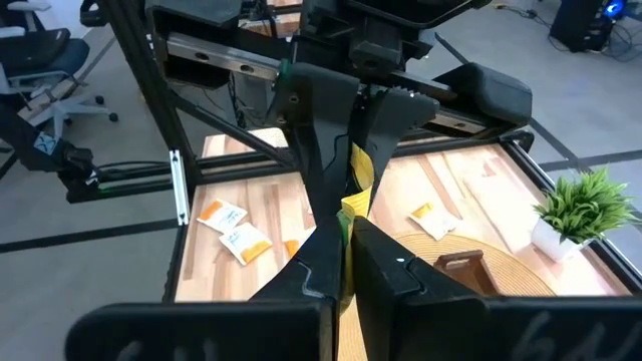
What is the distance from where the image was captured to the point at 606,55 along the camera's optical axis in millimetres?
2846

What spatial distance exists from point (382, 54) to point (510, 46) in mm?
3660

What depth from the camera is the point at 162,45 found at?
0.435 ft

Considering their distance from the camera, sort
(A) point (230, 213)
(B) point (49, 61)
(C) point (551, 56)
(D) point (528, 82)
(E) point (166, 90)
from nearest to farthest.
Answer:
(E) point (166, 90) → (A) point (230, 213) → (B) point (49, 61) → (D) point (528, 82) → (C) point (551, 56)

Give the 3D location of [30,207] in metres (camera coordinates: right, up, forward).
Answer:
(-1.709, -0.178, 1.914)

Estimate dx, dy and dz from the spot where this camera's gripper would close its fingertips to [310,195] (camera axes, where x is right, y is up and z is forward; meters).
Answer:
(-0.015, 0.010, 0.048)

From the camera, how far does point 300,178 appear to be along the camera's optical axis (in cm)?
73.7

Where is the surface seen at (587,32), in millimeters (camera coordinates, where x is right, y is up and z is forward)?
(2327, 1254, 2807)

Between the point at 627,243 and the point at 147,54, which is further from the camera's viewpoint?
the point at 627,243

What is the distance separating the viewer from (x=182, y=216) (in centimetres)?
66.3

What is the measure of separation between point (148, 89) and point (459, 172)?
0.644 metres

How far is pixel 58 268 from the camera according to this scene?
1586mm

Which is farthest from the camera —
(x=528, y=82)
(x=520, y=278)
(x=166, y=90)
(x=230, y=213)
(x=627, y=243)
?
(x=528, y=82)

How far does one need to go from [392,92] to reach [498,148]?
0.742 metres

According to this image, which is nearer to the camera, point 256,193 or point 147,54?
point 147,54

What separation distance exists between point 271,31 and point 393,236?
121.7 centimetres

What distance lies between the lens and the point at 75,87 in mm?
2921

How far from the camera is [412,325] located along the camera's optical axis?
0.057 meters

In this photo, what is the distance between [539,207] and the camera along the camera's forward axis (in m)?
0.529

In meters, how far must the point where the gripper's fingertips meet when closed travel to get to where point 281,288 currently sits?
0.050

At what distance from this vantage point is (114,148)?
2244 millimetres

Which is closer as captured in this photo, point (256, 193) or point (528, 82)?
point (256, 193)

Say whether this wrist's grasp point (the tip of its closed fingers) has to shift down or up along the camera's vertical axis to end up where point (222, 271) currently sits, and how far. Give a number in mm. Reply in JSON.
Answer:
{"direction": "down", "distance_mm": 148}

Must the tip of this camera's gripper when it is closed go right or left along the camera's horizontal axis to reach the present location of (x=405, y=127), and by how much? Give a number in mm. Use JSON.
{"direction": "right", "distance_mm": 29}

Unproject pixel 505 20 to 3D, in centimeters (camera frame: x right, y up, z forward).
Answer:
(205.6, 173.3, 358.1)

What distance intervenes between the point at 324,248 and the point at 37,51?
9.234ft
